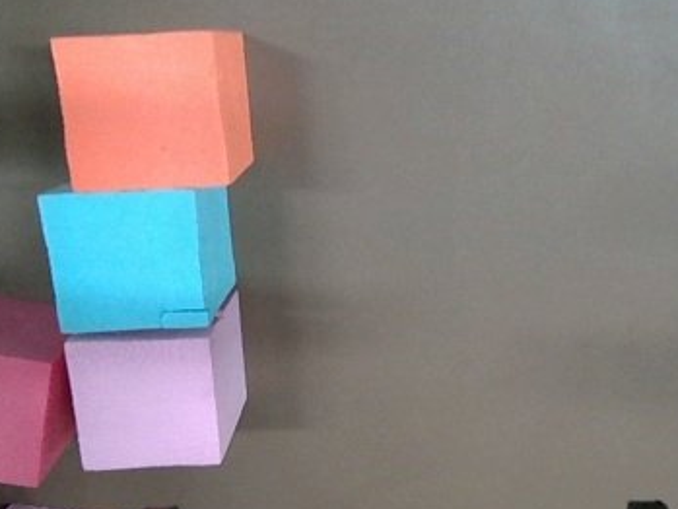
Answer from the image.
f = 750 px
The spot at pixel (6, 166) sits 372 millimeters from the camera.
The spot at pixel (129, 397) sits 332 millimeters from the camera.
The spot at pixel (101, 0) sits 349 millimeters from the camera.
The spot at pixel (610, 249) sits 366 millimeters from the camera.
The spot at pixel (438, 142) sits 357 millimeters from the camera.
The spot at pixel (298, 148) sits 362 millimeters from the camera.
